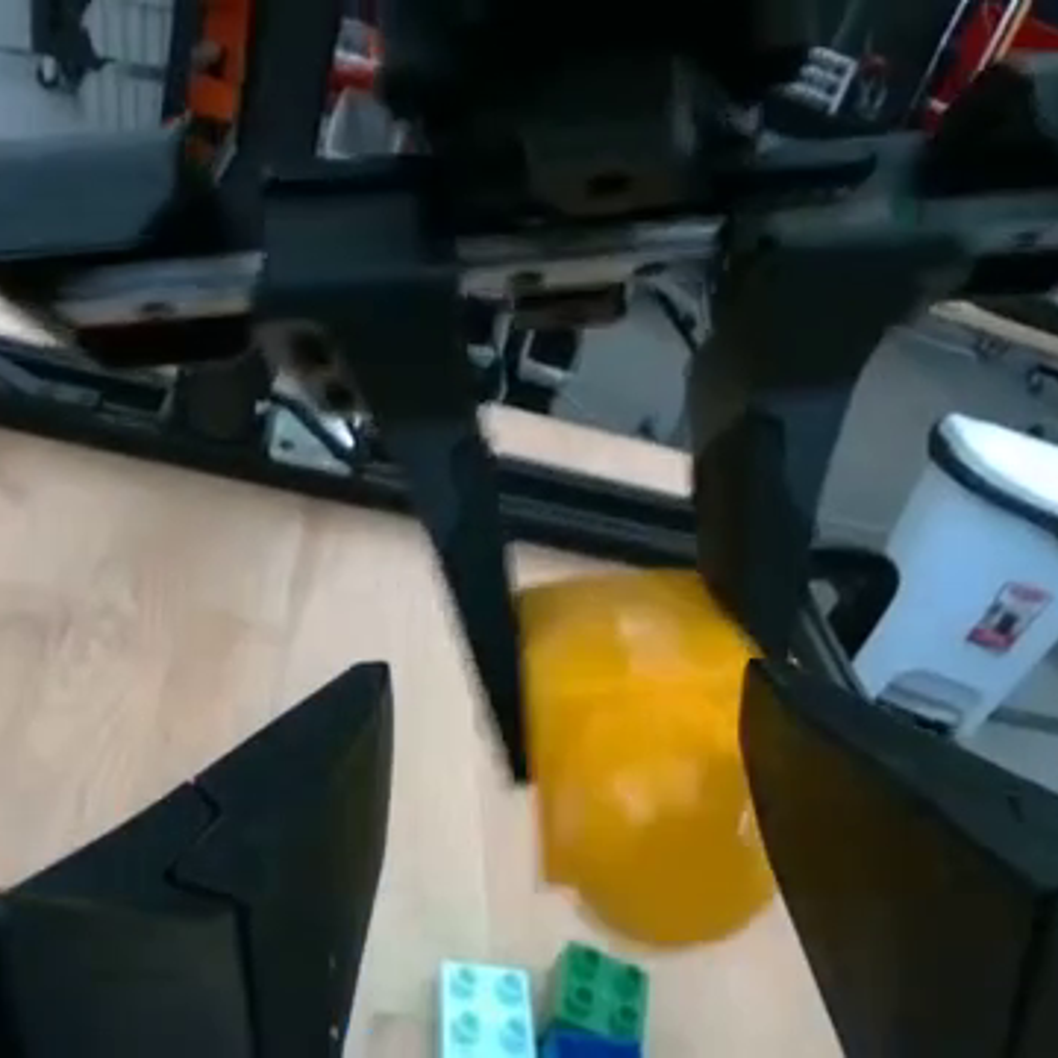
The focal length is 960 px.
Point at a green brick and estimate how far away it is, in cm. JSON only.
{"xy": [601, 985], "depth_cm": 32.6}
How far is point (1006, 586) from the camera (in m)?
1.864
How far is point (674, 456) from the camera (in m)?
0.755
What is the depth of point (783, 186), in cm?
14.3
